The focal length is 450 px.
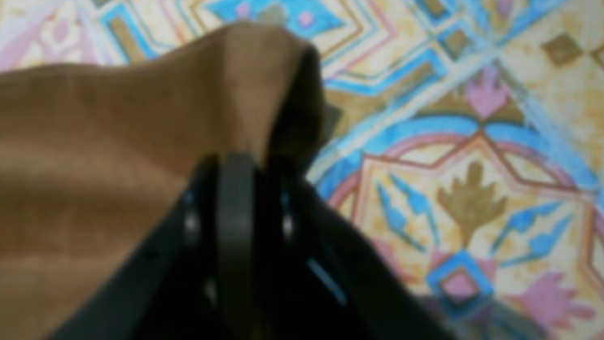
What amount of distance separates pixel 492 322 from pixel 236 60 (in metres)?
0.10

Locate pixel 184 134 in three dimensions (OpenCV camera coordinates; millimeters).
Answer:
(-32, -9, 119)

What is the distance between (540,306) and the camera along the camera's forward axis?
0.13m

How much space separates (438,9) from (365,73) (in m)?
0.03

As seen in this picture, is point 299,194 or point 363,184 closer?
point 299,194

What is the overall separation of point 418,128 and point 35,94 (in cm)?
11.3

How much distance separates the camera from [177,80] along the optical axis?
0.12 meters

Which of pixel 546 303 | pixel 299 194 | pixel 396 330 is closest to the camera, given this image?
pixel 396 330

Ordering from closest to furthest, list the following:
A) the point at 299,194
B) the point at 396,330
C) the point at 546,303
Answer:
the point at 396,330 → the point at 299,194 → the point at 546,303

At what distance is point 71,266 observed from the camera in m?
0.12

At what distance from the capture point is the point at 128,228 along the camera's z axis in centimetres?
11.7

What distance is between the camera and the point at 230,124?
115 millimetres

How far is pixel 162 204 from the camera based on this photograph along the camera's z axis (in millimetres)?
117

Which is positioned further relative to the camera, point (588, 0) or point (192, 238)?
point (588, 0)

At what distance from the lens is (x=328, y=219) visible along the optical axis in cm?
8.8

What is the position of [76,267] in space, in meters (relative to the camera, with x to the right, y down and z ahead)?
(-0.063, 0.027, 0.116)

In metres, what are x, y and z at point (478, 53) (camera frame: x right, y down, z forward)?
(0.053, -0.035, 0.147)

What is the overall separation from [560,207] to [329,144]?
6.8 centimetres

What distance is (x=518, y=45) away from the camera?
5.83 inches

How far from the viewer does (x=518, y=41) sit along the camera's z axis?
148 millimetres

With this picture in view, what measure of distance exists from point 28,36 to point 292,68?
94 millimetres

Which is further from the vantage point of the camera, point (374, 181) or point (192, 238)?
point (374, 181)

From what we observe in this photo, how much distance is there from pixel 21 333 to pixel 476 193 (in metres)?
0.13
